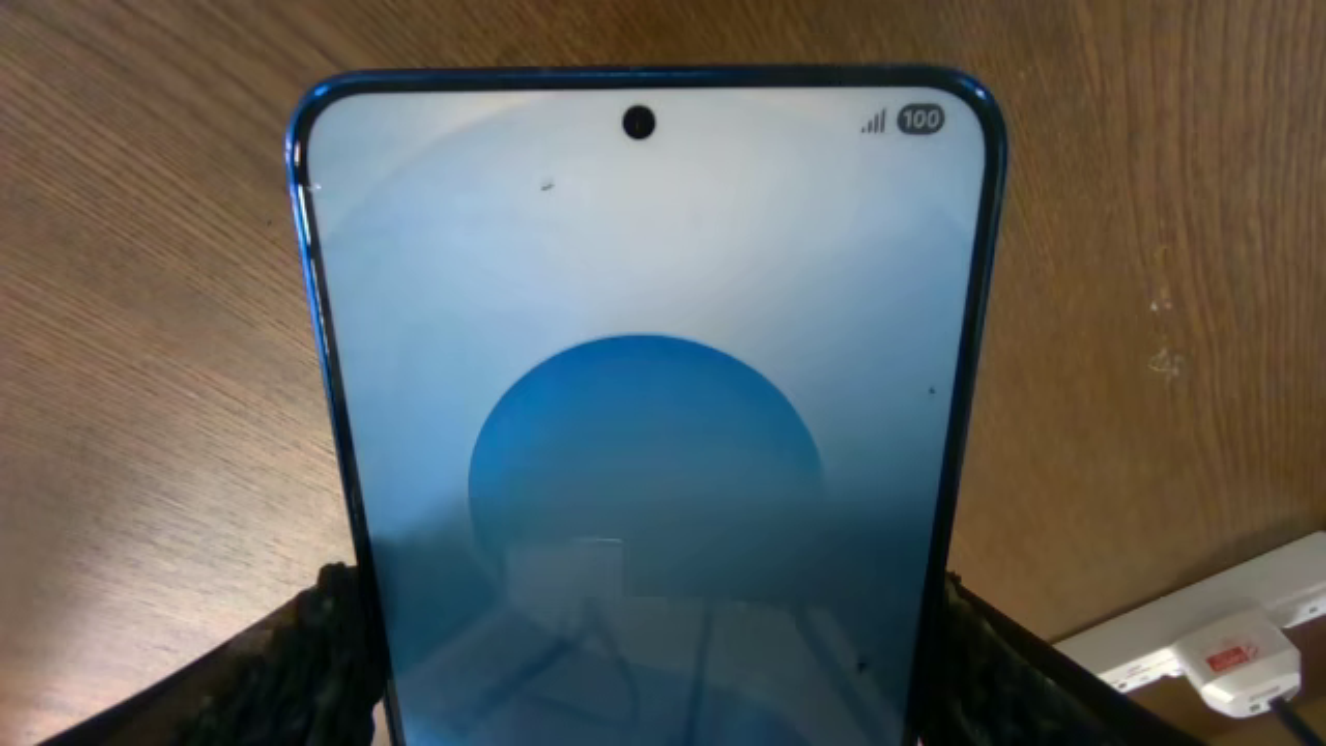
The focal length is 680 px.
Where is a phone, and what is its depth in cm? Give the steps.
Pixel: (647, 262)
Edge pixels: (330, 406), (968, 406)
Size in pixels = 968 − 330 = 638 px
True size ≈ 7.3 cm
Depth = focal length × true size / size in pixels = 680 × 7.3 / 638 = 7.8 cm
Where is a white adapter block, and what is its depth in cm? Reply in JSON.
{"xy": [1273, 583], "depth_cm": 36.8}
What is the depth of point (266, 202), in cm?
15.1
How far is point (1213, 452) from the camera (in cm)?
29.6
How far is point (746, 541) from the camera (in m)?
0.081
